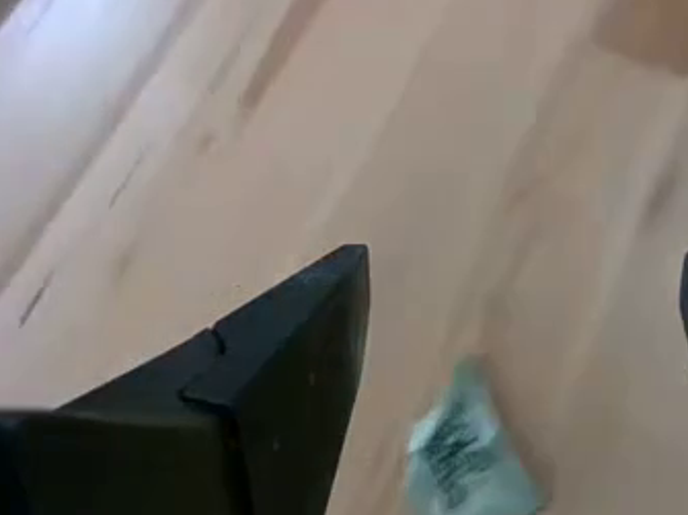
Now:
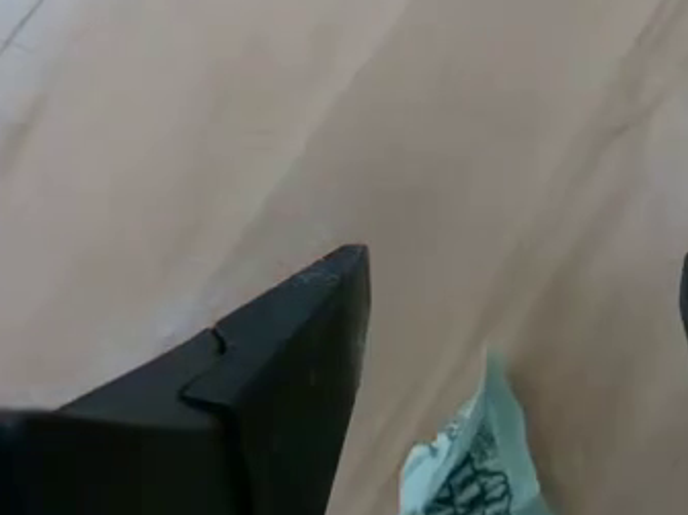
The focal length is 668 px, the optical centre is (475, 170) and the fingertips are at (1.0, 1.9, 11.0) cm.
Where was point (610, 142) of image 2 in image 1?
[518, 203]
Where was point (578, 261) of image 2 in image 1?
[507, 283]
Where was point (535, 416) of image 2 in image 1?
[496, 386]
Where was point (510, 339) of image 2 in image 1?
[470, 340]
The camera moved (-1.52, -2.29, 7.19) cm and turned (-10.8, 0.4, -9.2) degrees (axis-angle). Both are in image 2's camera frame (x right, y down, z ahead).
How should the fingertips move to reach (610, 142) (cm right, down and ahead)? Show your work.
Match in image 1: (518, 203)
Lens distortion: small
Without the rotation = (518, 203) rotated by (10.8, -0.4, 9.2) degrees = (518, 83)
Disparity in x = 518 - 610 = -92 px
Pixels from centre = 518 - 475 = 43 px
Depth = (focal length * move right - pixels from centre * move ahead) / disparity = (668 * (-1.52) - 43 * 7.19) / (-92) = (-1015.36 - 309.17) / (-92) = -1324.53 / (-92) = 14.4 cm
Right of the camera = (x - centre x) * depth / focal length = (610 - 475) * 14.4 / 668 = 2.9 cm
Down from the camera = (y - centre y) * depth / focal length = (142 - 170) * 14.4 / 668 = -0.6 cm
Offset = (right, down, depth) - fingertips = (2.9, -0.6, 14.4) - (1.0, 1.9, 11.0) = (1.9, -2.5, 3.4) cm
Would closing now pinch that exact spot? no
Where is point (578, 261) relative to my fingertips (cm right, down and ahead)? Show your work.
Match in image 1: (507, 283)
Lens distortion: small
Without the rotation = (507, 283) rotated by (10.8, -0.4, 9.2) degrees = (494, 160)
Disparity in y = 160 - 261 = -101 px
Pixels from centre = 160 - 170 = -10 px
Depth = (focal length * move down - pixels from centre * move ahead) / disparity = (668 * (-2.29) - (-10) * 7.19) / (-101) = (-1529.72 - (-71.9)) / (-101) = -1457.82 / (-101) = 14.4 cm
Right of the camera = (x - centre x) * depth / focal length = (578 - 475) * 14.4 / 668 = 2.2 cm
Down from the camera = (y - centre y) * depth / focal length = (261 - 170) * 14.4 / 668 = 2.0 cm
Offset = (right, down, depth) - fingertips = (2.2, 2.0, 14.4) - (1.0, 1.9, 11.0) = (1.2, 0.1, 3.4) cm
Would closing now pinch that exact spot? no
